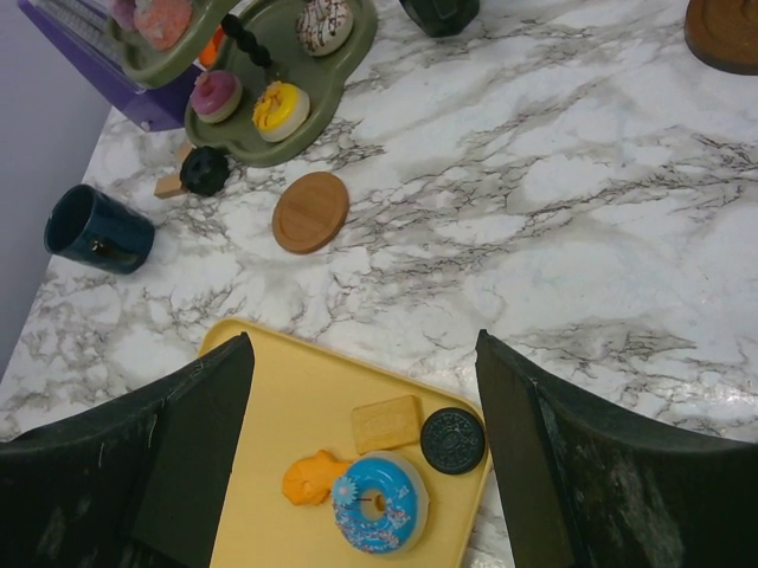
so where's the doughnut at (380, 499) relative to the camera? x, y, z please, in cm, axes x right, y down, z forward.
-0.1, 15.1, 32.7

